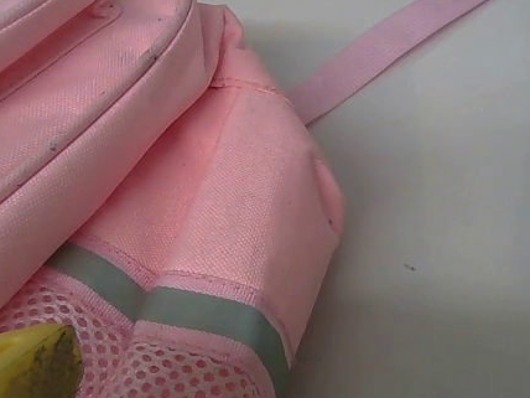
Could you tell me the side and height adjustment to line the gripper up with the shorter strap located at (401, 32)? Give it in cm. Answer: That's 4.7 cm right and 2.1 cm up.
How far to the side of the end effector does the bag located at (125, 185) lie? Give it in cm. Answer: Estimate: 6.0 cm left.
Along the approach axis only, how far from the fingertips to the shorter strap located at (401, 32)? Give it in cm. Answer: 21.3 cm along the approach axis.
